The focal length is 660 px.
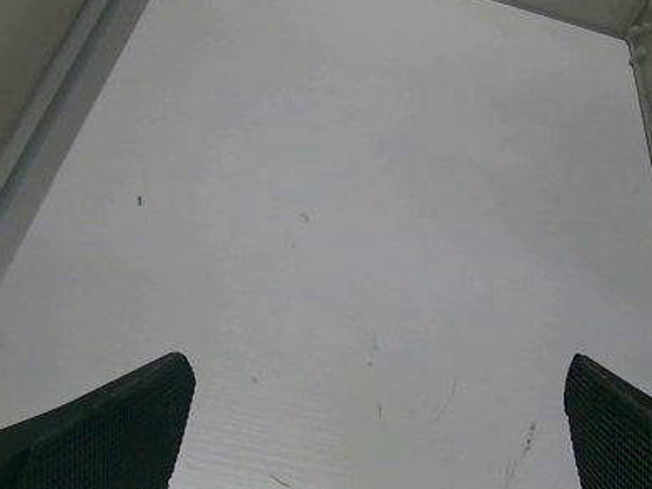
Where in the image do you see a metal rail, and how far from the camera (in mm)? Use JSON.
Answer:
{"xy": [17, 188], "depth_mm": 422}

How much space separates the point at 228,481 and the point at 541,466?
6.94 inches

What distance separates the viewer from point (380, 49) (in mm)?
532

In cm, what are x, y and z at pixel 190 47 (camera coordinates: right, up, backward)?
(-9.8, 14.4, -50.4)

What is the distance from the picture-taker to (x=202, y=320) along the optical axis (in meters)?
0.38

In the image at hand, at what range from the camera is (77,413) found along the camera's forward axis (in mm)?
109

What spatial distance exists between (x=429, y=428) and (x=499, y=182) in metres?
0.20

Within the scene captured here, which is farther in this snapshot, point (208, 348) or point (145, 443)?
point (208, 348)

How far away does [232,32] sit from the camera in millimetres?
519

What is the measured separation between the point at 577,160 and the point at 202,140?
0.28m

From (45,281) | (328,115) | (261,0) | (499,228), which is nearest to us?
(45,281)

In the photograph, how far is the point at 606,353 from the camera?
40.6 centimetres

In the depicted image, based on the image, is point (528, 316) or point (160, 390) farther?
point (528, 316)

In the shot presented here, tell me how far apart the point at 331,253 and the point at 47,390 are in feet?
0.58

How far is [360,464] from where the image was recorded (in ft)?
1.14

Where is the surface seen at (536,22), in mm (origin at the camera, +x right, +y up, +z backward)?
(189, 200, -584)

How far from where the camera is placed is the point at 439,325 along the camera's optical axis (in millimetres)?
401

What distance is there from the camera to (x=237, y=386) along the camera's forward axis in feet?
1.20
